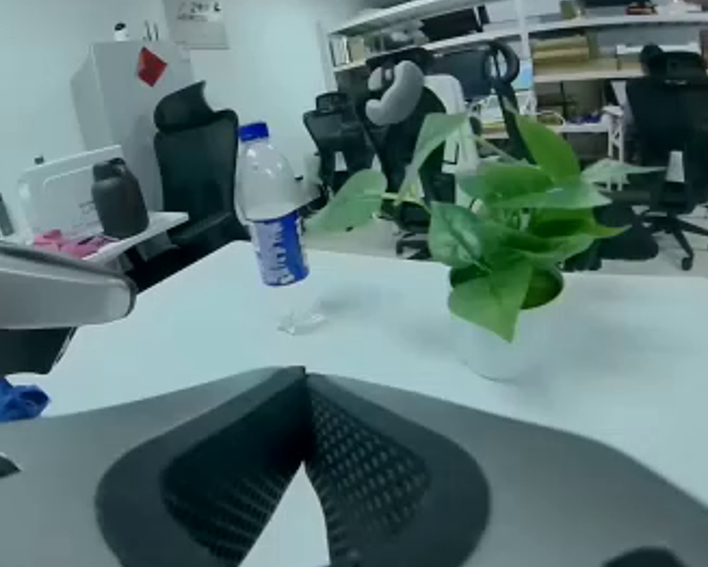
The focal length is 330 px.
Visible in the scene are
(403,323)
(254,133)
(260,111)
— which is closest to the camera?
(254,133)

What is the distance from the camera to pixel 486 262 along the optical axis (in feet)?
0.836

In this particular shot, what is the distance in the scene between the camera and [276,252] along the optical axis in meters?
0.327

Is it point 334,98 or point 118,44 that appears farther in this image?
point 334,98

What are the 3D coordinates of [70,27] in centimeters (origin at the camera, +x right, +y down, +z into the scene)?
(-149.8, -129.1, 98.2)

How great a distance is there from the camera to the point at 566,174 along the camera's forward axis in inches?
7.77

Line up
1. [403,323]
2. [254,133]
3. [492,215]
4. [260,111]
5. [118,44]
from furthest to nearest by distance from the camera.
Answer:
[260,111]
[118,44]
[403,323]
[254,133]
[492,215]

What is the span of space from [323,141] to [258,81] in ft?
2.372

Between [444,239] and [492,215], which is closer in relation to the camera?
[492,215]

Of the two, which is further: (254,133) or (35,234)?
(35,234)

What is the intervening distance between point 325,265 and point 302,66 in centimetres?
287.7

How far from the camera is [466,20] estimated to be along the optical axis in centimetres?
359.0

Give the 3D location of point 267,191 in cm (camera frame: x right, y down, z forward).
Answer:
(-8.4, -8.8, 30.0)

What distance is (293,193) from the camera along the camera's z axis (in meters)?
0.315

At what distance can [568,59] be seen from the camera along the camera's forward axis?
1.984 m

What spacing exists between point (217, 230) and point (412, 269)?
0.786m

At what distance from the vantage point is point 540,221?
21.9cm

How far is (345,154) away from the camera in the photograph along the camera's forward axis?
97.38 inches

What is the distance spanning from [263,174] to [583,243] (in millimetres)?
276

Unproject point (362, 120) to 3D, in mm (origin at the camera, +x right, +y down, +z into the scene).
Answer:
(57, -781, 1447)

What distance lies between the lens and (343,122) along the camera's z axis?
239.7cm

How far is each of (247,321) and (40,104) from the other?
70.62 inches

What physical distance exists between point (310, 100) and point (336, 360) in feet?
10.145
